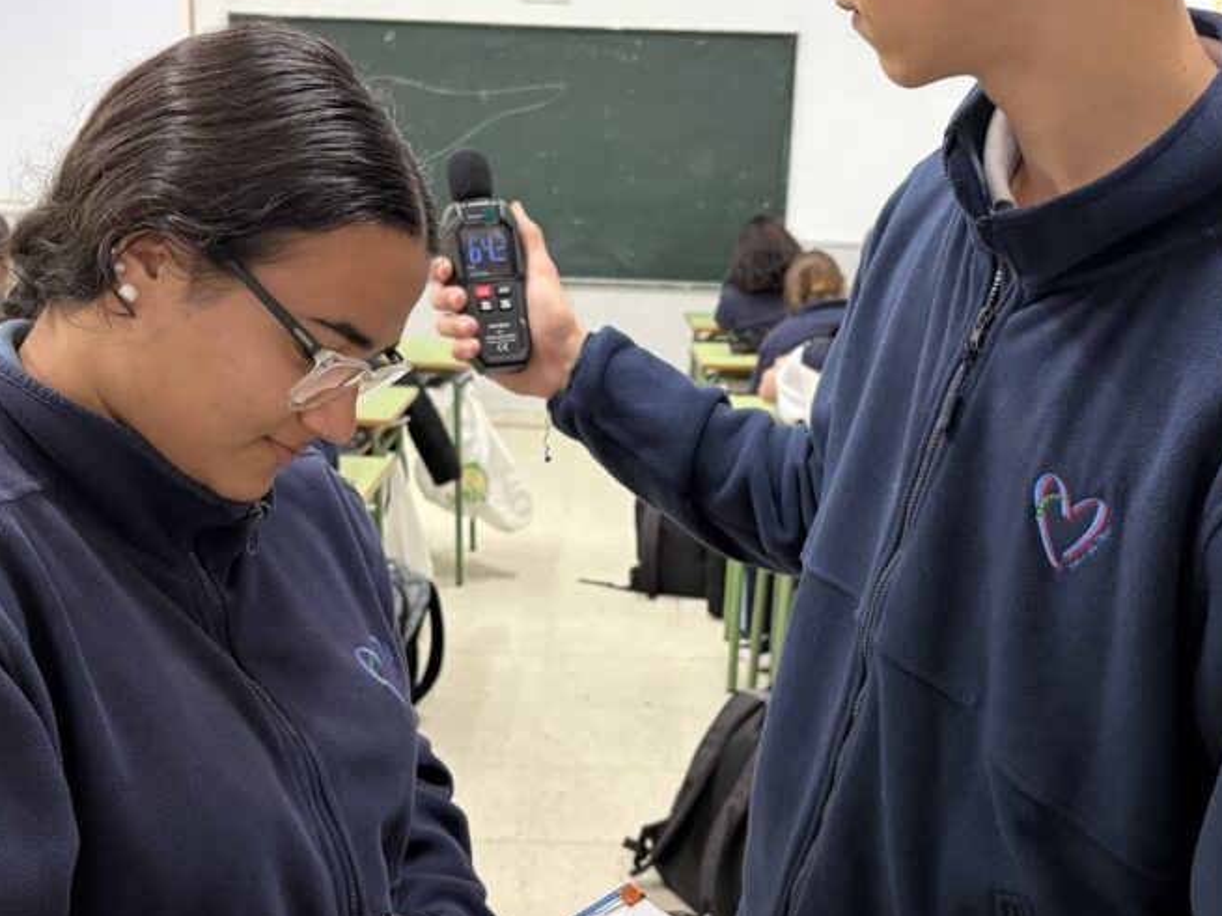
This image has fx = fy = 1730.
Which of these two is further from the camera: the black backpack near (709, 818), the eyeglasses? Format: JSON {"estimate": "black backpack"}
Estimate the extra distance from the camera to the black handheld device near (487, 263) compared with the spot at (944, 696). I need it in mm. Format: JSON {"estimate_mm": 383}
Depth reading at the navy fleece jacket near (1116, 642) (mm)? Format: JSON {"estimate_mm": 998}
Is it more than 2200 millimeters from the camera to the spot at (920, 612)? Format: JSON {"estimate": false}
